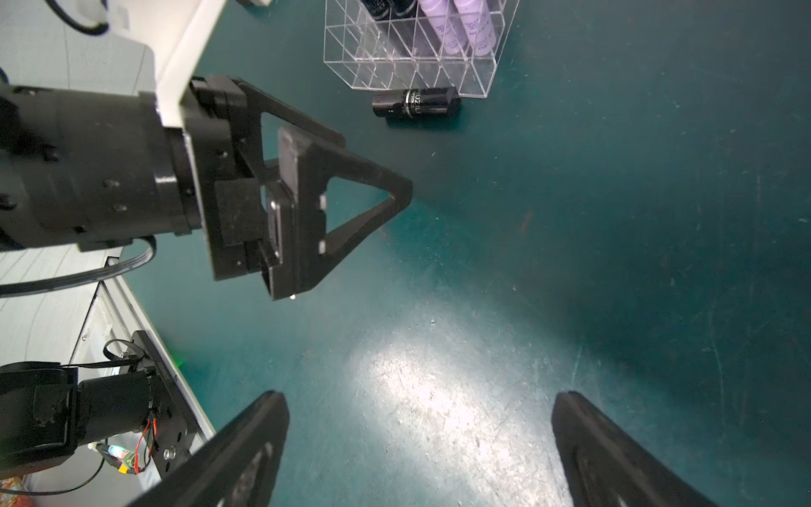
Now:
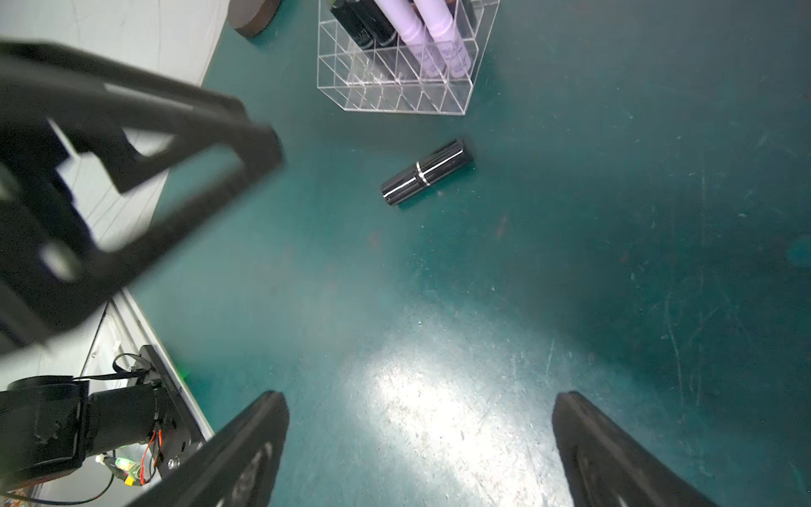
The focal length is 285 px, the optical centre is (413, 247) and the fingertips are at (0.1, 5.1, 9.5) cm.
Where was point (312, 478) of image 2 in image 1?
[315, 477]
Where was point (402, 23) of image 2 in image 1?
out of view
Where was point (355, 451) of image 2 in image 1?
[361, 452]
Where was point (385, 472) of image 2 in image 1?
[393, 474]
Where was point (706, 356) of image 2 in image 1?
[754, 373]
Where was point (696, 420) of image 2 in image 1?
[739, 440]
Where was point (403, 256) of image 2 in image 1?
[415, 249]
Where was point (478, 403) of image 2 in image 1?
[495, 409]
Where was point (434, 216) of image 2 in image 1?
[450, 207]
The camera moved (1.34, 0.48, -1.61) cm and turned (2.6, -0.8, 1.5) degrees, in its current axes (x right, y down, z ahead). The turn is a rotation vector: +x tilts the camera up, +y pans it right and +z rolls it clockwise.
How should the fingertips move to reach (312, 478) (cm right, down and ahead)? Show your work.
Same point in image 1: (315, 477)
Lens distortion: small
With the camera's turn undone = (315, 477) rotated by (-2.6, 0.8, -1.5) degrees = (322, 501)
Parallax in y = 501 − 478 = 23 px
Pixels from centre = 501 − 247 = 254 px
Depth = (focal length × move down − pixels from centre × move ahead) ÷ parallax = (285 × 0.48 − 254 × (-1.61)) ÷ 23 = (136.8 − (-408.94)) ÷ 23 = 545.74 ÷ 23 = 23.7 cm
Right of the camera ≈ -8.4 cm
Down from the camera ≈ 18.0 cm
From the fingertips = (right, down, depth) − fingertips = (-8.4, 18.0, 23.7) − (0.1, 5.1, 9.5) = (-8.5, 12.9, 14.2) cm
Between the fingers? no
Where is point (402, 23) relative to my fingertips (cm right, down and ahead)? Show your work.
Same point in image 1: out of view, so can't triangulate
Depth by eye ≈ 20.0 cm
Right of the camera ≈ -0.8 cm
Down from the camera ≈ -14.7 cm
From the fingertips = (right, down, depth) − fingertips = (-0.8, -14.7, 20.0) − (0.1, 5.1, 9.5) = (-0.9, -19.8, 10.5) cm
Between the fingers? no
